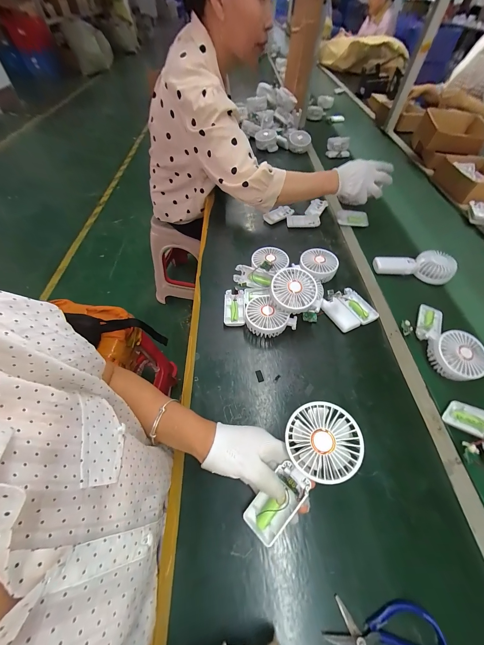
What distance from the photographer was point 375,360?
473 mm

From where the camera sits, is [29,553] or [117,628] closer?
[29,553]

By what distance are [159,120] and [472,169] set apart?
3.577ft

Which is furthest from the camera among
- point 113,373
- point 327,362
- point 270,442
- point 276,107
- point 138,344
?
point 276,107

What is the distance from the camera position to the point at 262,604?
286 mm

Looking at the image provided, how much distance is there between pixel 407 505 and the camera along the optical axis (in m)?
0.337

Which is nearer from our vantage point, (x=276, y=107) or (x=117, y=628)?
(x=117, y=628)

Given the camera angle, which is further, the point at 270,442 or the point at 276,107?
the point at 276,107

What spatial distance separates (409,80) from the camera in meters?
1.096

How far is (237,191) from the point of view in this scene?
0.627m

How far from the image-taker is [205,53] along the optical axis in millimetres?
616

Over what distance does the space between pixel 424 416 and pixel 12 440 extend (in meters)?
0.538

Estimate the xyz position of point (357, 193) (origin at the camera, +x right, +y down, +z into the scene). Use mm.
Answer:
(306, -342, 642)

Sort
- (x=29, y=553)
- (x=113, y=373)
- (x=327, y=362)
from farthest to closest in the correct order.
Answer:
(x=327, y=362) > (x=113, y=373) > (x=29, y=553)

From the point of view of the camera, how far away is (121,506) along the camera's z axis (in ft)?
0.762

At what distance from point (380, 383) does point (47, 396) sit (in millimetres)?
488

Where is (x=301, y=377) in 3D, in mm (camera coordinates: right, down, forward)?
(109, 102, 447)

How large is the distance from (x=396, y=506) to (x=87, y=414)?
0.416m

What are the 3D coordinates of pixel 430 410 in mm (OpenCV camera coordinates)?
(324, 152, 418)

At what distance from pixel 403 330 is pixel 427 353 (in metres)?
0.060

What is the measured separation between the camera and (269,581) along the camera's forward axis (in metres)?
0.295

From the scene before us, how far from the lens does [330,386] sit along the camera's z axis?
43.5cm

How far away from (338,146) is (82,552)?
1.336 metres
